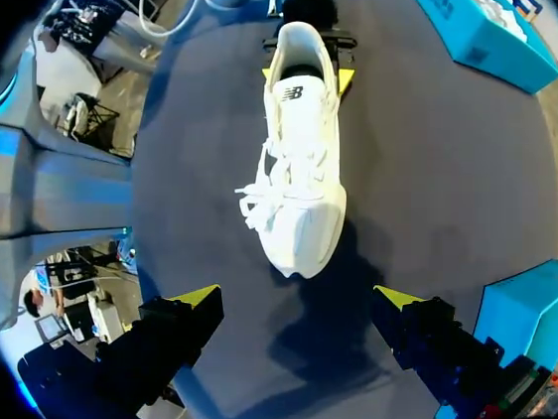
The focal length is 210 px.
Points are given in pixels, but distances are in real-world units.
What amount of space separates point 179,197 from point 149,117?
207 mm

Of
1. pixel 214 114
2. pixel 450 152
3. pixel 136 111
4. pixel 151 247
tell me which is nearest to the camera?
pixel 450 152

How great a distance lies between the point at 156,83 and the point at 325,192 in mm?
455

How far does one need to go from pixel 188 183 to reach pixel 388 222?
30.5cm

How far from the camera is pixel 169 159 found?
1.075 feet

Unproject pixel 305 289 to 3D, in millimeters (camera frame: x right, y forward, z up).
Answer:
(35, 269, -109)

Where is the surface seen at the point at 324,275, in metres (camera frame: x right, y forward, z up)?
(0.059, 0.263, -0.088)

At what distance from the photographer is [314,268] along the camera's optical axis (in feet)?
0.702

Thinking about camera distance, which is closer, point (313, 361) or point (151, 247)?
point (313, 361)

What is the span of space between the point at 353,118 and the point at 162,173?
327 mm

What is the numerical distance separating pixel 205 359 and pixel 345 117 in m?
0.484

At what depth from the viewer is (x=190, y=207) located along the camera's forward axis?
313 millimetres

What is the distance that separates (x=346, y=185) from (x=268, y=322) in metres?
0.227

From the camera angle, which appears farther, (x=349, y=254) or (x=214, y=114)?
(x=214, y=114)

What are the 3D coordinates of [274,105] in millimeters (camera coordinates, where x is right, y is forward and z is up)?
(-6, 180, 98)

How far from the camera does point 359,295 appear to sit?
0.251 metres

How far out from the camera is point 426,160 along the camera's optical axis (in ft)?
0.758

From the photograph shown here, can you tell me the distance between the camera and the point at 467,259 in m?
0.210

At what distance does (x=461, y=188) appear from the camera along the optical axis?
21.6cm

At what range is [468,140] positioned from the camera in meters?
0.210

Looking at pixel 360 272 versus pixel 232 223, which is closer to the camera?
pixel 360 272

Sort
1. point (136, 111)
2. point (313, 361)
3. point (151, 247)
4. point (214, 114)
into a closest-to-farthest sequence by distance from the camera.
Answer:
point (313, 361) → point (214, 114) → point (151, 247) → point (136, 111)

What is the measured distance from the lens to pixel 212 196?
303mm
